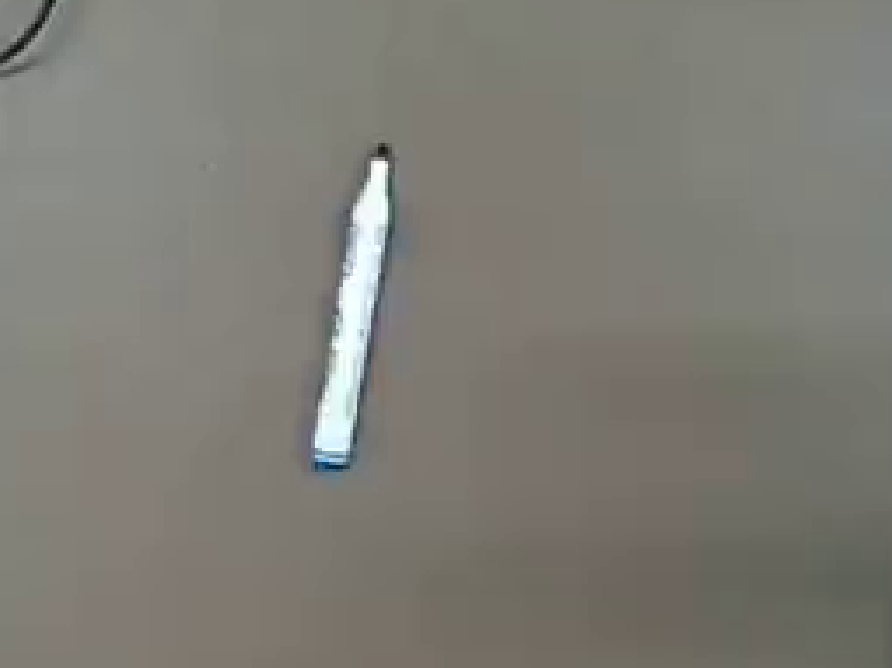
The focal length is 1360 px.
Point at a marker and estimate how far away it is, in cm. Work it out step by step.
Position in the image: (376, 204)
Edge pixels: (329, 471), (382, 147)
Apparent span = sqrt((382 - 329)^2 + (471 - 147)^2) = 328 px
Actual span: about 13.6 cm
Distance = focal length * actual span / apparent span = 1360 * 13.6 / 328 = 56.4 cm
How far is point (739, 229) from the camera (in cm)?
56.9
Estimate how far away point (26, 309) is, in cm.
56.9
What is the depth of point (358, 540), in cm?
58.6
